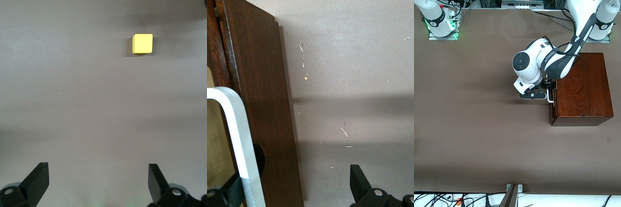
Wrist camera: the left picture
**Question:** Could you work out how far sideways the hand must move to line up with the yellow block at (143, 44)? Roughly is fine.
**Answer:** 10 centimetres to the right

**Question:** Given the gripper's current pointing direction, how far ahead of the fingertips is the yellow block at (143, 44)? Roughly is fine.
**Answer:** 33 centimetres

